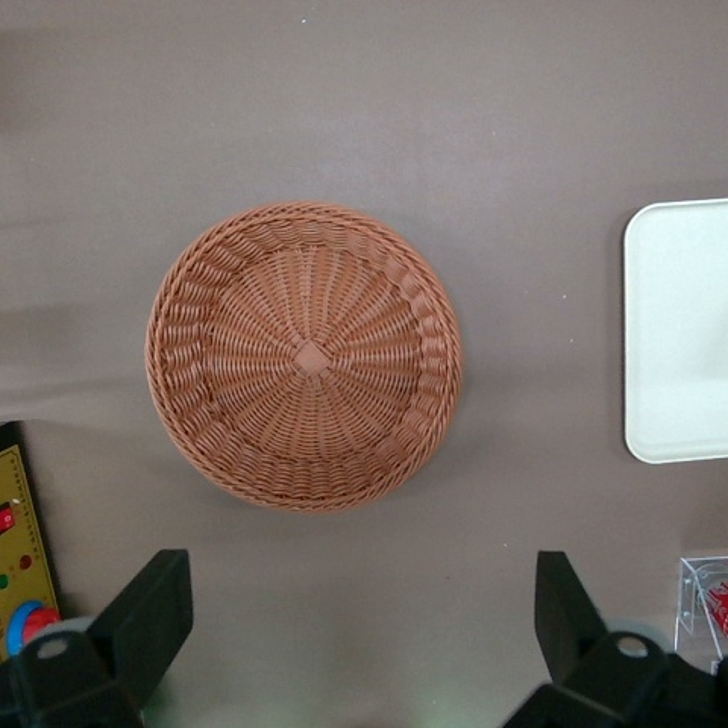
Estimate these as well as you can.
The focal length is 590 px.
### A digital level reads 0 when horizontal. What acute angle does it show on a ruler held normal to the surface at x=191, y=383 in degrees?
roughly 34 deg

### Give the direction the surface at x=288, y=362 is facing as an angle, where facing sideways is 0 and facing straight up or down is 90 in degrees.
roughly 87 deg

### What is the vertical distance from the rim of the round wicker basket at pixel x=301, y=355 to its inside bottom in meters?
roughly 0.04m

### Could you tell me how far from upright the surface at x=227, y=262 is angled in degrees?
roughly 35 deg

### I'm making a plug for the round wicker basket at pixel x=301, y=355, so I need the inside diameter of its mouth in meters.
roughly 0.27m

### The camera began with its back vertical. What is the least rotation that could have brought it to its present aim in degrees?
roughly 79 deg

